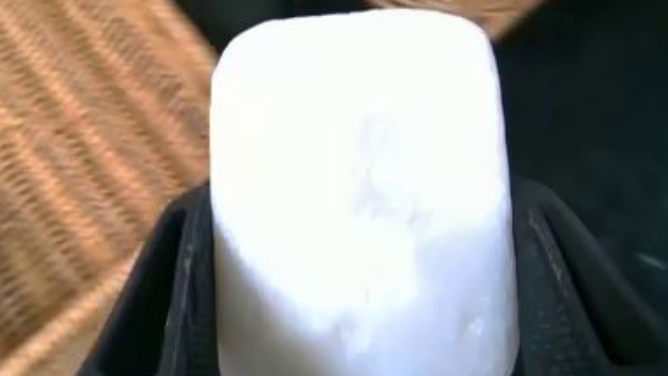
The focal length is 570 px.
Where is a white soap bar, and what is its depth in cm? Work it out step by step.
Pixel: (369, 340)
Endpoints: (216, 227), (510, 215)
Size in pixels = sqrt((510 - 216)^2 + (227 - 215)^2) = 294 px
True size ≈ 5.6 cm
Depth = focal length * true size / size in pixels = 570 * 5.6 / 294 = 10.9 cm
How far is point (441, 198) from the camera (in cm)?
10.5
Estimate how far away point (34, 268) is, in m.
0.247
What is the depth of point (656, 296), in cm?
21.9
